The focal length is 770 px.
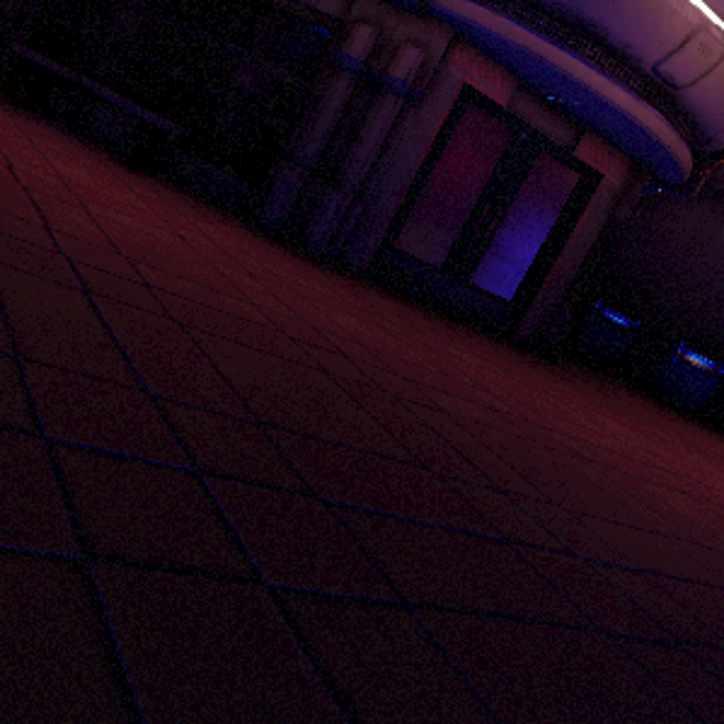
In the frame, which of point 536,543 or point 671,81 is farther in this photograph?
point 671,81

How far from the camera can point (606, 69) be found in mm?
8494

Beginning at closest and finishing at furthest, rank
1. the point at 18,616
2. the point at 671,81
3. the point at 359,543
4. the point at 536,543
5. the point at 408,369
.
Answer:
the point at 18,616
the point at 359,543
the point at 536,543
the point at 408,369
the point at 671,81

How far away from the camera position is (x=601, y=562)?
3359 mm

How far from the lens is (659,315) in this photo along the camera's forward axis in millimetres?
16483

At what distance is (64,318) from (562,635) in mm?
1869

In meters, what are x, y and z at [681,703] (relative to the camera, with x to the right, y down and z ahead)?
(0.87, 0.93, 2.46)

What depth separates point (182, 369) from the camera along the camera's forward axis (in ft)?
9.23

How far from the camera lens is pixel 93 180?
5.94m

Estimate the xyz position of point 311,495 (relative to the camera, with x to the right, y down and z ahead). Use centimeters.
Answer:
(-17, 38, 238)

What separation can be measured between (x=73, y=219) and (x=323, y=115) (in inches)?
197

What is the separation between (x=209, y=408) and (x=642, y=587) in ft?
6.20

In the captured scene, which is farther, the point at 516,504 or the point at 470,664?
the point at 516,504

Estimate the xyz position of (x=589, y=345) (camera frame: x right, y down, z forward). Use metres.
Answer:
(4.22, -0.44, 15.65)

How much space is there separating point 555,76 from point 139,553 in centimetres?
805

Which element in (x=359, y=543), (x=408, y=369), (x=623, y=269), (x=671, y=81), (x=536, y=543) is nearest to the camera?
(x=359, y=543)

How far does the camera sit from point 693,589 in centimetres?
373

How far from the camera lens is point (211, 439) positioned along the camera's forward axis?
2360 mm

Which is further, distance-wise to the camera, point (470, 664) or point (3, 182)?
point (3, 182)

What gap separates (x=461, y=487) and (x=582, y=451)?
260cm

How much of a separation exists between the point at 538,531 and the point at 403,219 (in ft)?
21.5

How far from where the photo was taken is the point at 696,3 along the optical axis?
321 inches

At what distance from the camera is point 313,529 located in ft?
7.14
